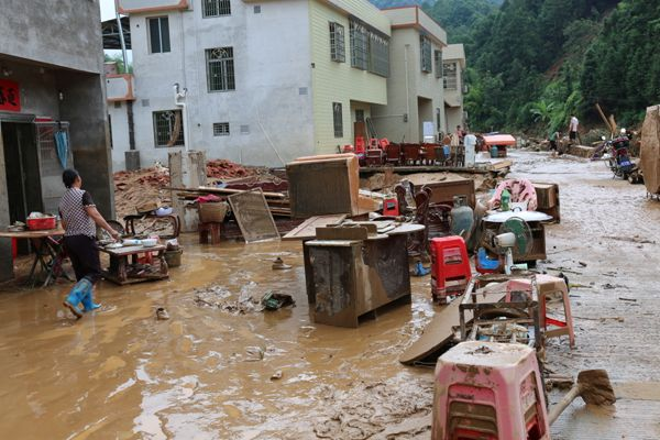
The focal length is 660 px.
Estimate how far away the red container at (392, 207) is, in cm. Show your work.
Opposite edges: (391, 197), (391, 216)
Physical span ≈ 34.5 cm
Apparent span = 216 − 197 = 19 px
Distance from the camera = focal length × physical span ÷ apparent span = 660 × 34.5 ÷ 19 = 1198.4 cm
